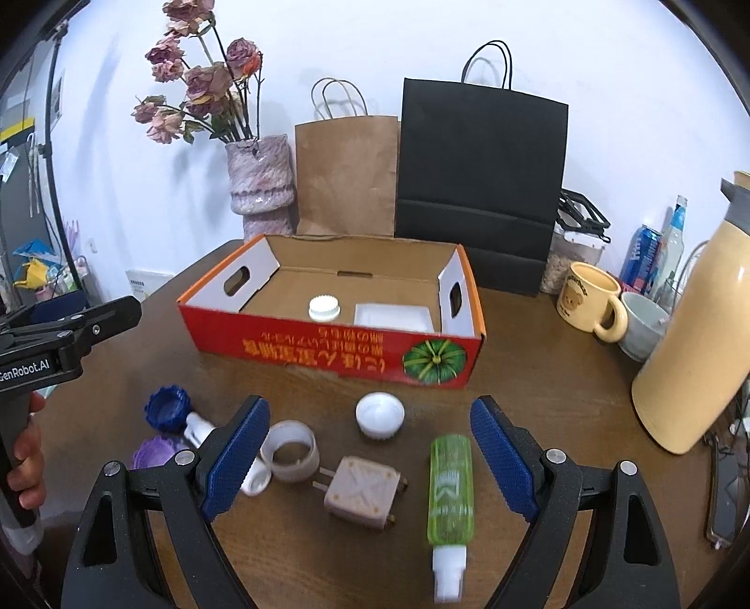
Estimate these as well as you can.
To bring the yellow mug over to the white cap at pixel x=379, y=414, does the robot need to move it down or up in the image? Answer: down
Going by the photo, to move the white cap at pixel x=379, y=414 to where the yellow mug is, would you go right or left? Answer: right
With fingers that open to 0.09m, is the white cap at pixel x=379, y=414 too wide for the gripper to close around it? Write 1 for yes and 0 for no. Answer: 0
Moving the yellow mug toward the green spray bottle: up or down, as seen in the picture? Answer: down
